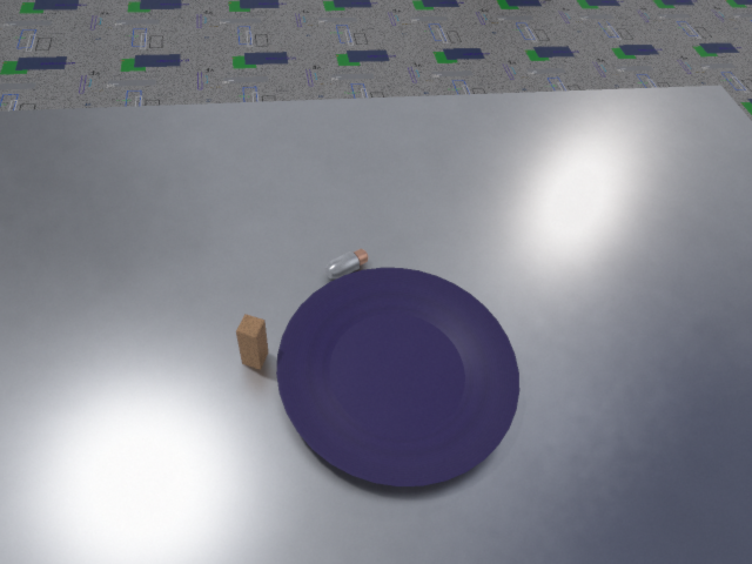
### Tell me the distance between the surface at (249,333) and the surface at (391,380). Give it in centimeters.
13.5 cm

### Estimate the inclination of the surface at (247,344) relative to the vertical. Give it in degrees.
0°

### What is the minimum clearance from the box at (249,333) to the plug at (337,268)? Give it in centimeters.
9.9 cm

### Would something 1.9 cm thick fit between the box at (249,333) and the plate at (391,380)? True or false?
False

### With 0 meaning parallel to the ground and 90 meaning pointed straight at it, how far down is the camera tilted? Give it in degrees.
53°

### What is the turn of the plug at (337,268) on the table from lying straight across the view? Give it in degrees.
36°

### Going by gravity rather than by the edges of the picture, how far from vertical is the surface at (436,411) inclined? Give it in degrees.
90°

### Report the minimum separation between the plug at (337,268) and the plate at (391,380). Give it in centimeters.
0.7 cm

